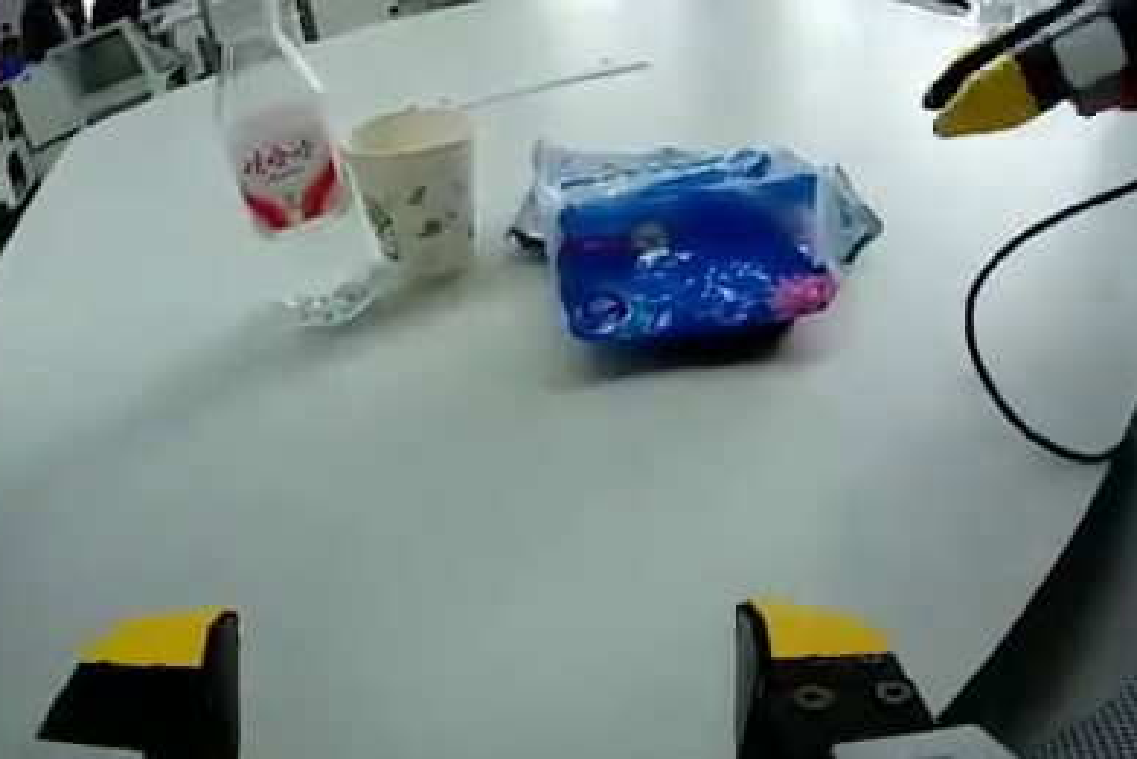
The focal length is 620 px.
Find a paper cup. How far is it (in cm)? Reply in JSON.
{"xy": [417, 193], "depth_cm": 29.8}
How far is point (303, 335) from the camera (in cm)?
32.0
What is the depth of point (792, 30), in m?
0.728
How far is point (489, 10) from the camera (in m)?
0.955
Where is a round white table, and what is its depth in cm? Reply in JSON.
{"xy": [411, 583], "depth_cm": 20.4}
